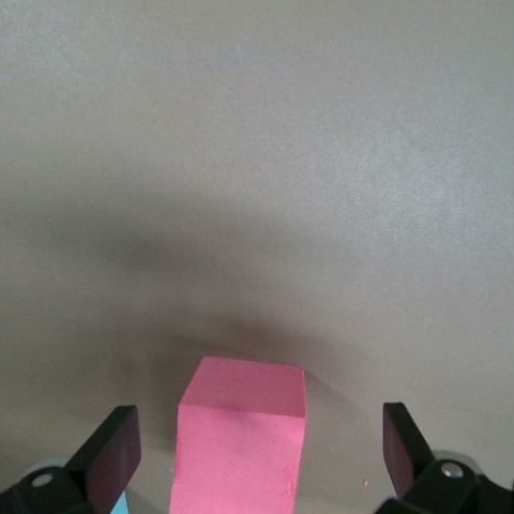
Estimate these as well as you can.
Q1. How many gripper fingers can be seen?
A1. Two

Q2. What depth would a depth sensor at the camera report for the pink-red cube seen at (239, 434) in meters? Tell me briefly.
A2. It's roughly 0.18 meters from the lens.

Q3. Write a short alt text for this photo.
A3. A pink block stands between two black gripper fingers on a plain, pale surface.

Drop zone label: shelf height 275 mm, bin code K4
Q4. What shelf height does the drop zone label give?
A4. The label gives a shelf height of 275 mm.

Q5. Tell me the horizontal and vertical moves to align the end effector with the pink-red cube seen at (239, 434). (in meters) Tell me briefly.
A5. Move 0.01 meters left and 0.02 meters down.

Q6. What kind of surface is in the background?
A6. A plain, smooth greyish-beige surface

